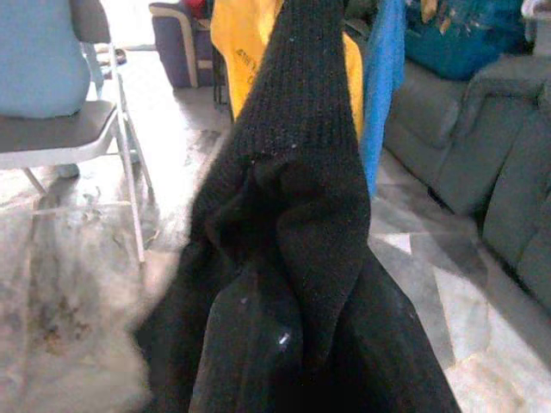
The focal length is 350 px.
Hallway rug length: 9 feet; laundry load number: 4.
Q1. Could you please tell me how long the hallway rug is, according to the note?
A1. 9 feet

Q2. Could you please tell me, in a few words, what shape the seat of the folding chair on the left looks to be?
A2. Flat, with rounded corners

Q3. which is nearer, pixel <305, 319> or pixel <195, 235>
A3. pixel <305, 319>

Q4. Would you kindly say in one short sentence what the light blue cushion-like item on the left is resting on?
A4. The light blue cushion-like item is on the folding chair.

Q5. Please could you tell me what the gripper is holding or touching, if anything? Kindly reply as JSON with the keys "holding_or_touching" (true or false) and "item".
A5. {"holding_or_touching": true, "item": "black knitted fabric"}

Q6. Which is the far one, pixel <27, 176> or pixel <70, 352>?
A6. pixel <27, 176>

Q7. Which lies at a shorter distance from the camera: pixel <497, 166> or the black knit near <301, 224>?
A7. black knit near <301, 224>

